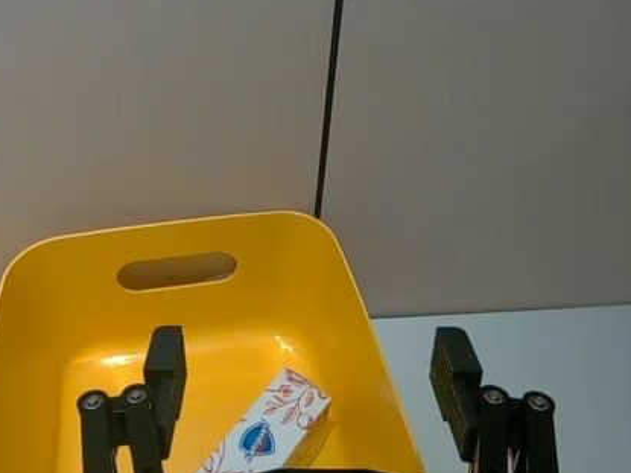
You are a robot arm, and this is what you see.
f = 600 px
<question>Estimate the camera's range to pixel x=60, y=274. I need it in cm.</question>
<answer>The camera is 37.1 centimetres from pixel x=60, y=274.</answer>
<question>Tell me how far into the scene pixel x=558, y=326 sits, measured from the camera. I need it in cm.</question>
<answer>Roughly 49.4 centimetres from the viewpoint.</answer>
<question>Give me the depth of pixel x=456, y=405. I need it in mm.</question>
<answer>I'd estimate 154 millimetres.</answer>
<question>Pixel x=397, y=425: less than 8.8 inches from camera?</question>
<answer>no</answer>
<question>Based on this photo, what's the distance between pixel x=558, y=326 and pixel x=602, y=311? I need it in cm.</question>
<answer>4.5 centimetres or so.</answer>
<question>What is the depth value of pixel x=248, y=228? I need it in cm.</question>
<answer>It's 39.0 centimetres away.</answer>
